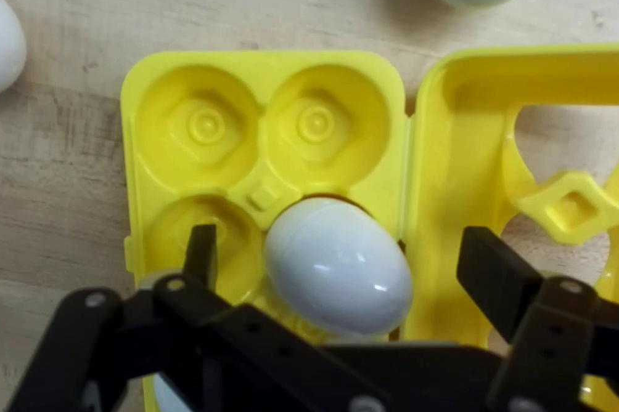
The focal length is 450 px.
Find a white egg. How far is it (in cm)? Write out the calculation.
Location: (338, 265)
Endpoints: (282, 214), (395, 327)
Span in pixels = √((395 − 282)² + (327 − 214)²) = 160 px
Physical span ≈ 5.5 cm
Distance = focal length × physical span / span in pixels = 450 × 5.5 / 160 = 15.5 cm
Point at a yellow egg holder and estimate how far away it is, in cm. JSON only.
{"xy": [261, 196], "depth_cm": 16.7}
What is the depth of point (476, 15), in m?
0.183
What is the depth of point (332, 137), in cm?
19.2
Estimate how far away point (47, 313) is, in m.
0.217
